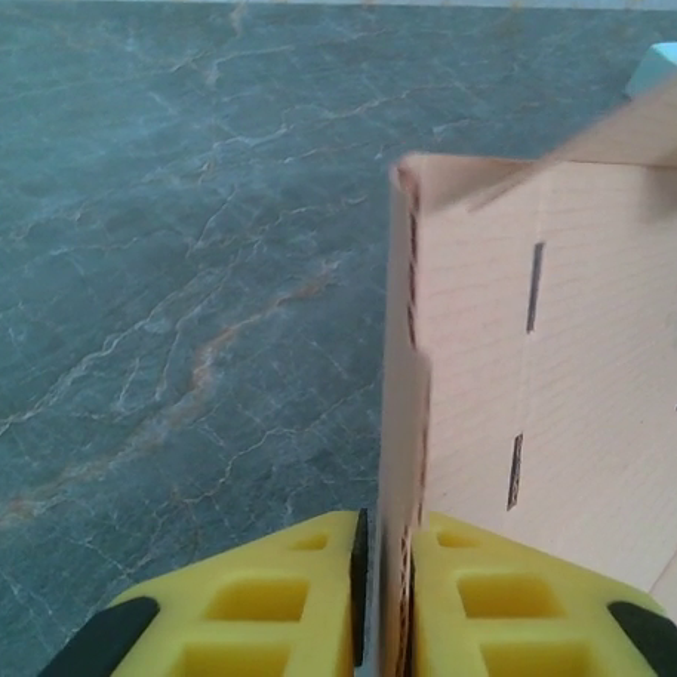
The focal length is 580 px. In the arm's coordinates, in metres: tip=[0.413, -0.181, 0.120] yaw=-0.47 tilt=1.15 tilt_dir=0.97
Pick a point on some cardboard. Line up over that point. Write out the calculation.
Cardboard: pixel (578, 288)
Spot straight below the gripper: (382, 538)
Offset right in the picture ≈ 0.048 m
Offset up in the picture ≈ 0.064 m
Picture right, in the arm's axes = (cos(yaw), sin(yaw)) = (cos(-0.47), sin(-0.47)) = (0.892, -0.453)
Picture up, in the arm's axes = (-sin(yaw), cos(yaw)) = (0.453, 0.892)
Move = offset right × picture right + offset up × picture up = 0.048 × (0.892, -0.453) + 0.064 × (0.453, 0.892) = (0.072, 0.035) m
Goal = tip + move = (0.413, -0.181) + (0.072, 0.035) = (0.485, -0.146) m
Length of the move = √(0.072² + 0.035²) = 0.080 m
Lined up before the move (within 0.02 m)? 0.080 ≥ 0.02, so no
